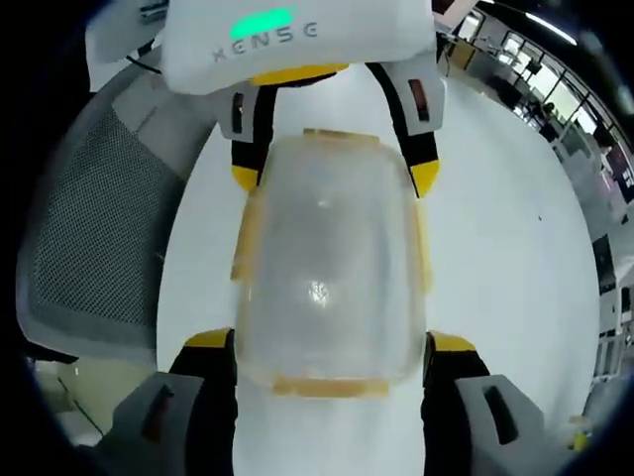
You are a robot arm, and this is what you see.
Out of the point at <480, 314> and the point at <479, 120>, which one is the farther away? point at <479, 120>
Out of the point at <477, 254> and the point at <198, 303>, which one is the farther away? point at <477, 254>
Out of the point at <292, 229> and the point at <372, 323>, which one is the farther away? point at <292, 229>
